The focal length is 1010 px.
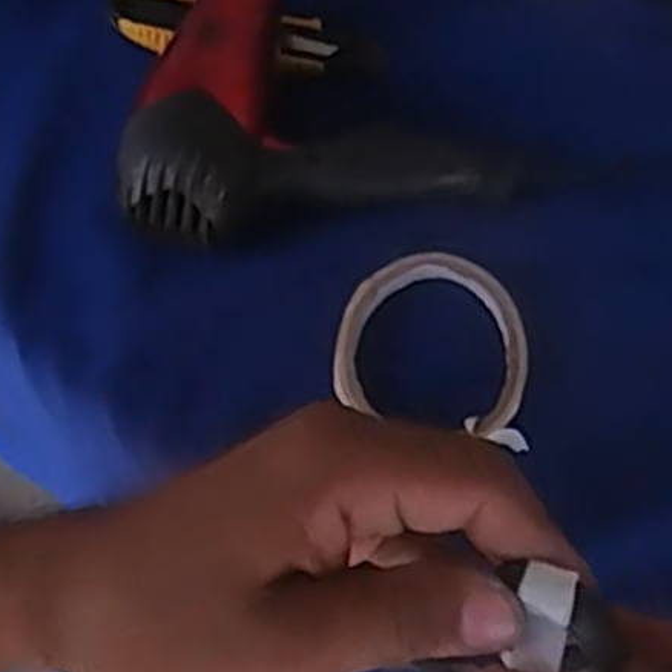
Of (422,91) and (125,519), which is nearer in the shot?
(125,519)

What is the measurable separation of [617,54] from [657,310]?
0.14 m

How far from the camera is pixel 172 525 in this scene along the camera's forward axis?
0.26 meters

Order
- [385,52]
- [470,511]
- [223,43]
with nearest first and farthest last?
[470,511] → [223,43] → [385,52]

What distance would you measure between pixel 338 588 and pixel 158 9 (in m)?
0.38

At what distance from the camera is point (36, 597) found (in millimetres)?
263

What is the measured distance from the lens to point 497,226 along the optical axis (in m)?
0.47

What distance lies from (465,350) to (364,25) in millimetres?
180

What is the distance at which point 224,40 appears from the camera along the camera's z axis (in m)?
0.46

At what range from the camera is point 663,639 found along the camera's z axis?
0.872ft

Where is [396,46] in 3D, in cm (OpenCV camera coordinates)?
(3.1, -14.9, 51.5)

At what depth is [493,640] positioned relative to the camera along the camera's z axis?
0.811ft

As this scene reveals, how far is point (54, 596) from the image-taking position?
10.33 inches

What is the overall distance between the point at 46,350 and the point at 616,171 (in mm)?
280

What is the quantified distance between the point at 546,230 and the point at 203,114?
0.17 metres

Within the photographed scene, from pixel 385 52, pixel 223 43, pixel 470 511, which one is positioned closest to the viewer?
pixel 470 511

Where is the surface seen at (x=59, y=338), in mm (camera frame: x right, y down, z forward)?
(-127, 1, 469)

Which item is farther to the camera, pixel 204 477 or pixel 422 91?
pixel 422 91

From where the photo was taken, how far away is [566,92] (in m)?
0.49

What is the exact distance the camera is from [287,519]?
242mm

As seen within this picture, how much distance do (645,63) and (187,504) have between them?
0.36 meters

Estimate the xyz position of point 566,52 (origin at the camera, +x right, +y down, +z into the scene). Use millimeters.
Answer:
(117, -143, 502)
